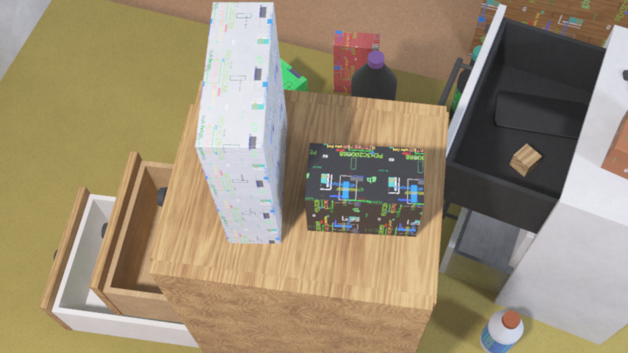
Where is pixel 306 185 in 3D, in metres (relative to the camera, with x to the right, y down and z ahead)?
(-0.008, 0.009, 0.734)

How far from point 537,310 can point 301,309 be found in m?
0.671

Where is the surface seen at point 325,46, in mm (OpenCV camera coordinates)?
(43, -482, 2620)

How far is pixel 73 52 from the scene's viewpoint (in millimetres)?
1696

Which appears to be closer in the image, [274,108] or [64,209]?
[274,108]

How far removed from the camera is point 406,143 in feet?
2.790

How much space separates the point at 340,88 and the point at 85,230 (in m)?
0.675

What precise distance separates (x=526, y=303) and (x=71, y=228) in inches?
32.35

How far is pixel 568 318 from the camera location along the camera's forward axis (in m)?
1.294

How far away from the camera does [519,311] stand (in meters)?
1.360

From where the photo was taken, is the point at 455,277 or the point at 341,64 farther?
the point at 341,64

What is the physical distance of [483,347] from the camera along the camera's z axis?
133.1 cm

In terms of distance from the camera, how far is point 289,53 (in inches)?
66.01

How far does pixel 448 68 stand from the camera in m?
2.557

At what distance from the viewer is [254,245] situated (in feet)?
2.605

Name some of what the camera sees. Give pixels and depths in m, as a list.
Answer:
- bottle (501, 332): 1.238 m
- box (244, 122): 0.614 m

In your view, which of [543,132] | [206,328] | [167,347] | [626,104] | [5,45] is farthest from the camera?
[5,45]

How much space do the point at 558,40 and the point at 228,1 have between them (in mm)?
1796
